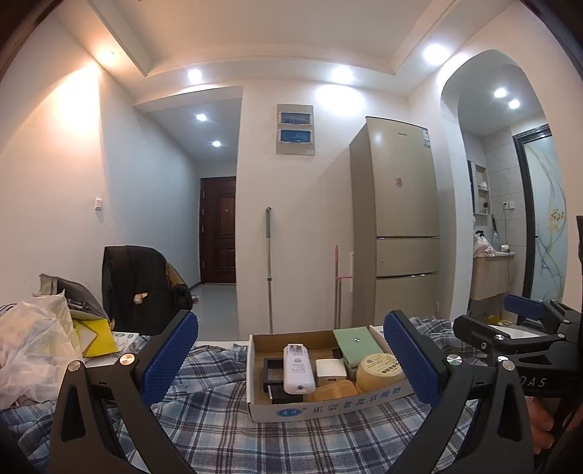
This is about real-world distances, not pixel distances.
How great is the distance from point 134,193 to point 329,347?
8.237 feet

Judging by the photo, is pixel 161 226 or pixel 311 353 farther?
pixel 161 226

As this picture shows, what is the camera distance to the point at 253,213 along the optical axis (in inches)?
67.78

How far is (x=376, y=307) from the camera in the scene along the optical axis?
1310mm

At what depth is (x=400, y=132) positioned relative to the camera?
4.155ft

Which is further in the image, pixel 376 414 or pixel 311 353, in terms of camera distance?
pixel 311 353

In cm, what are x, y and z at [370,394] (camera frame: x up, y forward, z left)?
(-18.5, 22.2, -9.8)

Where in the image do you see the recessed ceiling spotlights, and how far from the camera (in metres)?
(341, 74), 1.590 metres

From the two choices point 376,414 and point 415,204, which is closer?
point 376,414

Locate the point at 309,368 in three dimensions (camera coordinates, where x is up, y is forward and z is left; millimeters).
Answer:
(-171, 281, -26)

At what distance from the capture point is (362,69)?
57.52 inches

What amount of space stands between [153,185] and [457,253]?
331.8 centimetres

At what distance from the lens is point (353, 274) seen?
1.74 metres

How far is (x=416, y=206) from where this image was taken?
1.29 metres

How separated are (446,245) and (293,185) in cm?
135.3

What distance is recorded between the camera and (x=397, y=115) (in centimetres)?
179.0

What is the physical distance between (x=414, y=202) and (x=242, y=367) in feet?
4.58

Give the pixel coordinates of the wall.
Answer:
[76, 109]

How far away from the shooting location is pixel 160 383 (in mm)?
67
